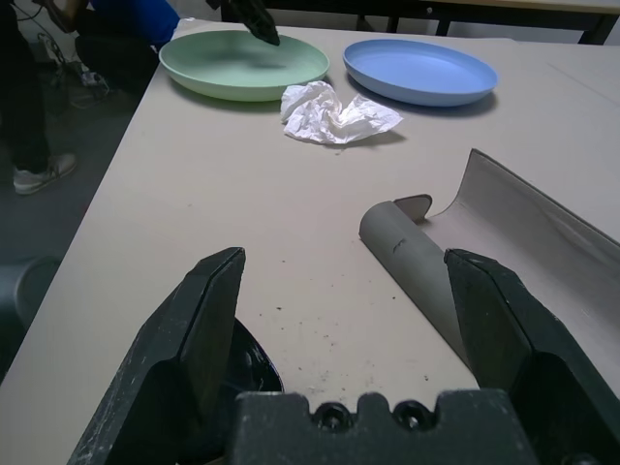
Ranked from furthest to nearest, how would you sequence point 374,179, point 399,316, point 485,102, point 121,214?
1. point 485,102
2. point 374,179
3. point 121,214
4. point 399,316

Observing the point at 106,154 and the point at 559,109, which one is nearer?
the point at 559,109

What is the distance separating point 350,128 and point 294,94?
6.1cm

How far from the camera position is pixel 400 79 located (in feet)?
1.563

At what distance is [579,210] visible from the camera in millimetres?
314

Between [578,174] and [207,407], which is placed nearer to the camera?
[207,407]

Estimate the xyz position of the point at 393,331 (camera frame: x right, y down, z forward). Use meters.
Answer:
(0.049, 0.053, 0.205)

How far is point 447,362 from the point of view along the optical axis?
194 mm

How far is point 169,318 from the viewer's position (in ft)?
0.283

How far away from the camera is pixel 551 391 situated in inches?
2.94

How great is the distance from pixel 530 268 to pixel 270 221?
0.168 meters

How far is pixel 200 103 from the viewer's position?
385mm

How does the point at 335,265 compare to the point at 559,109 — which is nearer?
the point at 335,265

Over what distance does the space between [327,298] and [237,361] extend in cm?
6.2

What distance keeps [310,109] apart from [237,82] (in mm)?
129

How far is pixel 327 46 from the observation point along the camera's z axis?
571mm

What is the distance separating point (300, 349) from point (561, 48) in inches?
33.53

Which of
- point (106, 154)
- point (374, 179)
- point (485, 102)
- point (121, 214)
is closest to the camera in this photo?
point (121, 214)

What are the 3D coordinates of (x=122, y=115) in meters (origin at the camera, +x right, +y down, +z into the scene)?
(-0.968, -0.626, 2.049)

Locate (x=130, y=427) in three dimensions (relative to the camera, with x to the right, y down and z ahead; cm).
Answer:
(-3.0, 3.4, 6.5)

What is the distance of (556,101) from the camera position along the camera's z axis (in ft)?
1.660

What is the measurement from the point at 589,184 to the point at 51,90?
262.8 cm

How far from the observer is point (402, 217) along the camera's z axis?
0.234 meters
